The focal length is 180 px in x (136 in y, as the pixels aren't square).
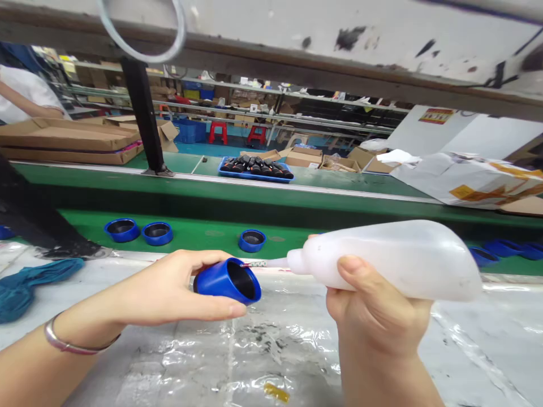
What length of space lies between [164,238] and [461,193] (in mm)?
1181

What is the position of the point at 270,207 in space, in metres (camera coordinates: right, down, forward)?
(-0.008, 0.019, 0.653)

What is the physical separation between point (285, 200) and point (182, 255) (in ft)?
1.818

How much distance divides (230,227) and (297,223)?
0.298 m

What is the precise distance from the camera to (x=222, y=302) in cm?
13.7

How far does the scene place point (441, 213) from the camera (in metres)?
0.889

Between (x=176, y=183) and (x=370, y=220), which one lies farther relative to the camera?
(x=370, y=220)

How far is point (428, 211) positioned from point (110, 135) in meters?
1.454

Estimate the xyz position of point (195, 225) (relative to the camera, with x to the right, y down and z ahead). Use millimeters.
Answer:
(-199, 79, 441)

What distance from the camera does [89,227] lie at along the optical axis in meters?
0.355

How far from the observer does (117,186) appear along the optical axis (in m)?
0.505

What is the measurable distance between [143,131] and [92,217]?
13.98 inches

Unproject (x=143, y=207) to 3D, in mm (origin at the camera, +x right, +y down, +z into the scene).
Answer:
(-395, 18, 496)

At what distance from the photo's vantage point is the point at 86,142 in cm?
54.1

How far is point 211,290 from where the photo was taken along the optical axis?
0.155m

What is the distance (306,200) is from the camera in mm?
717

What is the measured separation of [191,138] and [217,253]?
3.727m

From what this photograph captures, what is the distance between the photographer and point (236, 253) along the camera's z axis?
0.405 metres

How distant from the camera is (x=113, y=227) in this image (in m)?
0.347
